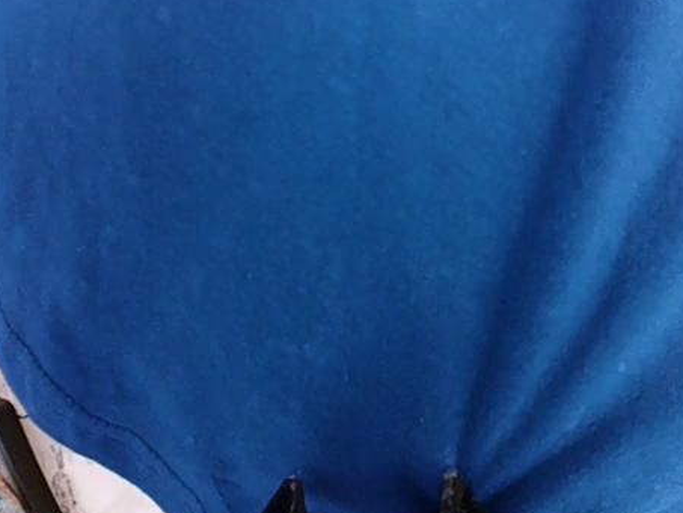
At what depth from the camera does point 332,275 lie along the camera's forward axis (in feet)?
0.272

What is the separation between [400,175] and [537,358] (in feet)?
0.117

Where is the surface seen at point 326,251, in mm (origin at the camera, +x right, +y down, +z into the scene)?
(-2, -1, 82)

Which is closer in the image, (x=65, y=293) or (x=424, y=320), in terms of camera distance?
(x=424, y=320)

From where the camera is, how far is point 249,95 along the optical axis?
0.256ft

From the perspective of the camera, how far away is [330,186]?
0.258 feet

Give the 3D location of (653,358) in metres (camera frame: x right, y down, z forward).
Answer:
(0.048, 0.016, 0.069)

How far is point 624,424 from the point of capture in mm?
73

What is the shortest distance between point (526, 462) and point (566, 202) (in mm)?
46

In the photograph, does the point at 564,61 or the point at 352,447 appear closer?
the point at 564,61

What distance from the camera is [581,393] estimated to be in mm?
74

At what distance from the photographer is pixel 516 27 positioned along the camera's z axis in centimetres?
6.2

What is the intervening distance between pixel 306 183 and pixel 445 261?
2.5 cm

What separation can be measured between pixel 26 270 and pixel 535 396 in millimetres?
113

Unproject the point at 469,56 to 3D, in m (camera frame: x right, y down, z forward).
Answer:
(0.018, -0.028, 0.066)

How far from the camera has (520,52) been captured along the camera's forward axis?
0.063 m

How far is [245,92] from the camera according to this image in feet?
0.256

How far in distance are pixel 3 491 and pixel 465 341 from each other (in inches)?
6.50

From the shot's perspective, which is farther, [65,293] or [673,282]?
[65,293]

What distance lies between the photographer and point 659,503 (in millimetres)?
76

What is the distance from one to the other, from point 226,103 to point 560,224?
0.055 metres
